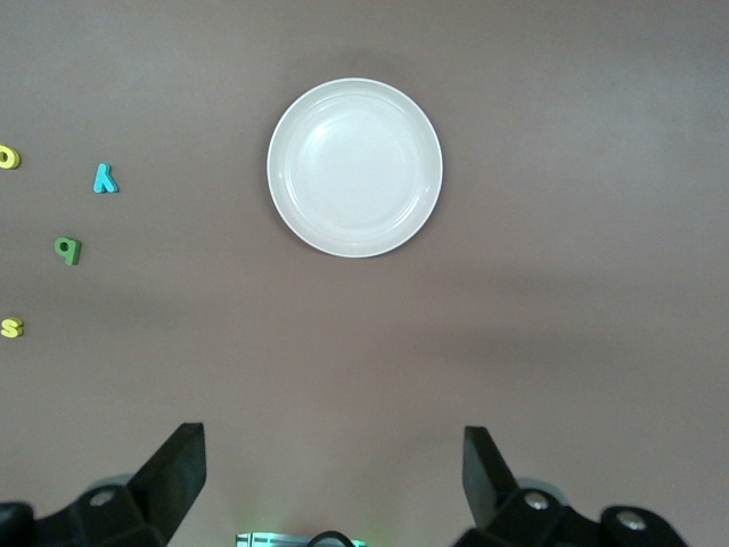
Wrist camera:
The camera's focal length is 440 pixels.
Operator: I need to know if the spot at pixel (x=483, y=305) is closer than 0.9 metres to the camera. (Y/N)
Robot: Y
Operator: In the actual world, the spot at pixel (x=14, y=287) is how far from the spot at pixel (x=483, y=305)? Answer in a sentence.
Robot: It comes to 0.590 metres.
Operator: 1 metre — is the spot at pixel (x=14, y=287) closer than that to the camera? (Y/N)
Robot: Y
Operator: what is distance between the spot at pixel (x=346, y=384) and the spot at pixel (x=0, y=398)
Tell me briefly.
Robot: Roughly 0.462 metres.
